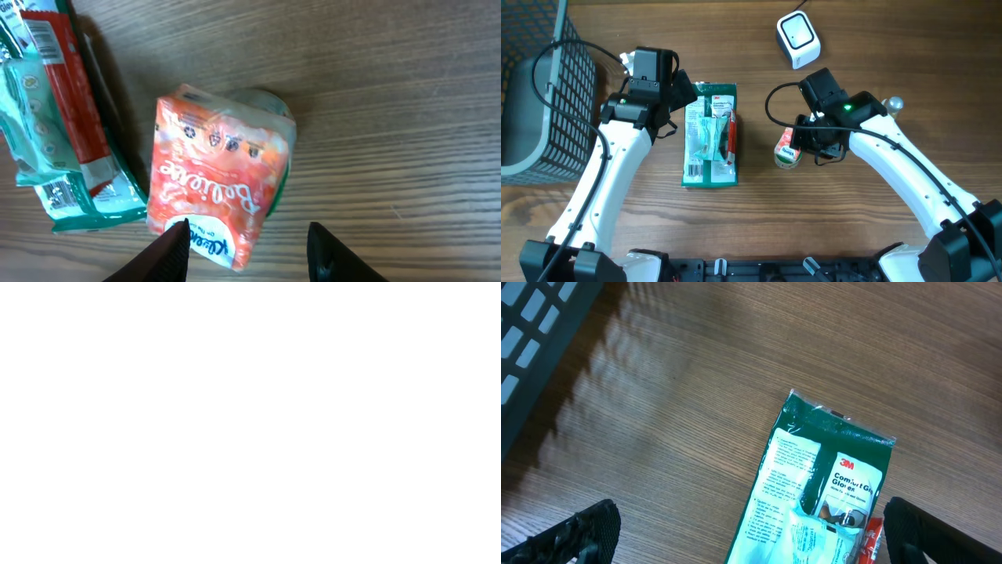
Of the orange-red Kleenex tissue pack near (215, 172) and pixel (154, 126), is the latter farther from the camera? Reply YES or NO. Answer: YES
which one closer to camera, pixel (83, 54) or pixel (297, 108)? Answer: pixel (297, 108)
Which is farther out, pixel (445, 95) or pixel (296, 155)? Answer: pixel (296, 155)
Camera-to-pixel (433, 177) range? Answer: 18.6 cm
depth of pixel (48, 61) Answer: 19.3 cm
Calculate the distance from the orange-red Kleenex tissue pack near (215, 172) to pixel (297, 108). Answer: 11.2 cm
